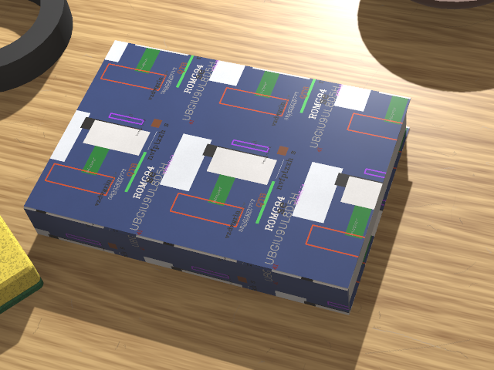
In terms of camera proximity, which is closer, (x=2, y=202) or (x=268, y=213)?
(x=268, y=213)

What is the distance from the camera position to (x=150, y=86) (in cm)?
62.5

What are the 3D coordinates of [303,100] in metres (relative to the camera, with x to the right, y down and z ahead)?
(0.035, -0.052, 0.605)

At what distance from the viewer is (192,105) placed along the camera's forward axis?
613 mm

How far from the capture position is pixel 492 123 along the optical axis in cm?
61.6

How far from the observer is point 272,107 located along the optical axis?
1.983 ft

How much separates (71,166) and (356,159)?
0.173 m

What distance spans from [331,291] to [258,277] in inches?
1.72

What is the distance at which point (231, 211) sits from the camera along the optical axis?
0.565 meters

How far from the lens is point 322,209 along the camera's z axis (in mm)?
559

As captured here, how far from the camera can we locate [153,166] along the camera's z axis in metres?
0.589

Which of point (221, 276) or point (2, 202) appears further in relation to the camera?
point (2, 202)

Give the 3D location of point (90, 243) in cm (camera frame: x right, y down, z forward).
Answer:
(-9.5, 3.6, 59.4)

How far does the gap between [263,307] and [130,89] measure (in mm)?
169

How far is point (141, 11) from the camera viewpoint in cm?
70.7

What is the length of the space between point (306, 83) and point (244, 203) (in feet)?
0.312

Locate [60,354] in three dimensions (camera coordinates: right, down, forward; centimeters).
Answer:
(-10.7, 9.7, 56.0)

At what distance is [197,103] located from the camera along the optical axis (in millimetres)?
613

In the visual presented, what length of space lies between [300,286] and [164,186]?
103 mm

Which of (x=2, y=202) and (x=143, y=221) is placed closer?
(x=143, y=221)
